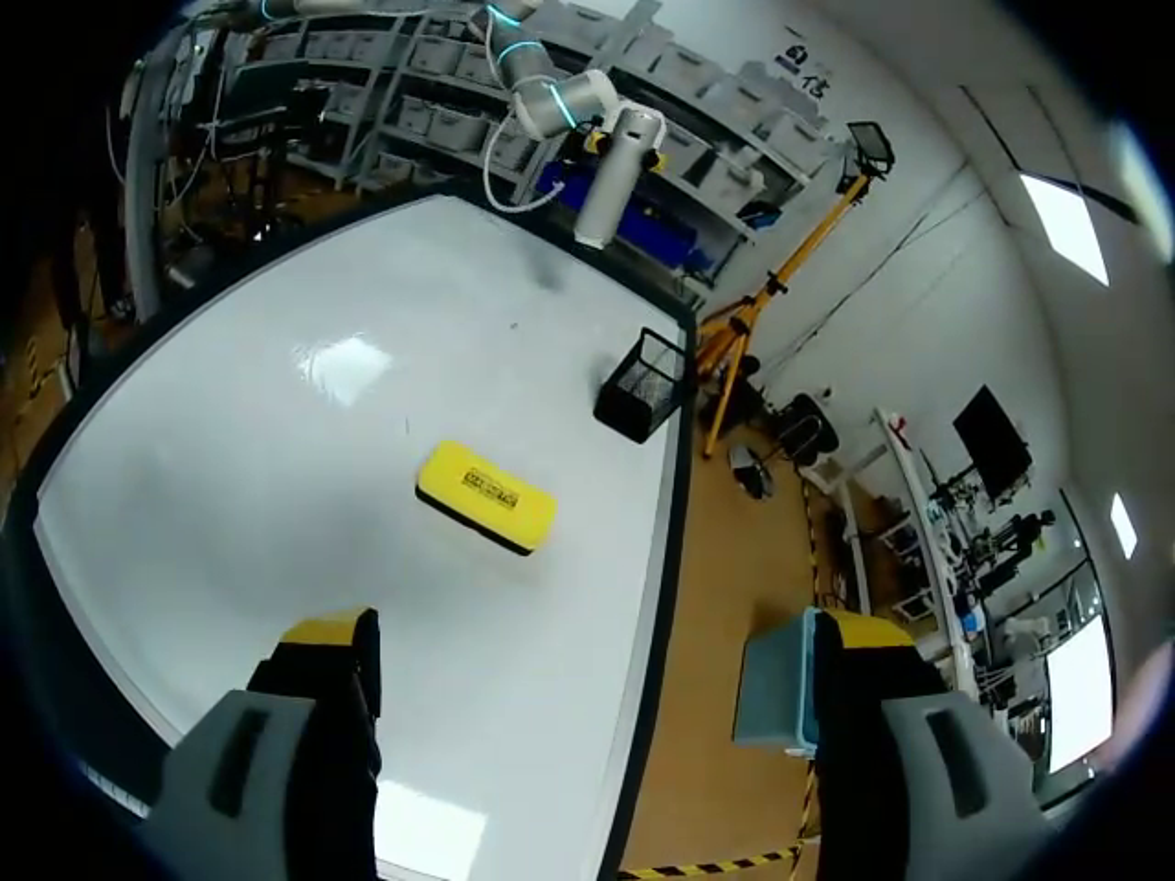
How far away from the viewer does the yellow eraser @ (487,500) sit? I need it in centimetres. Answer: The yellow eraser @ (487,500) sits about 28.9 cm away.
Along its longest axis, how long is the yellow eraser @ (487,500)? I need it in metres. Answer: 0.111 m.
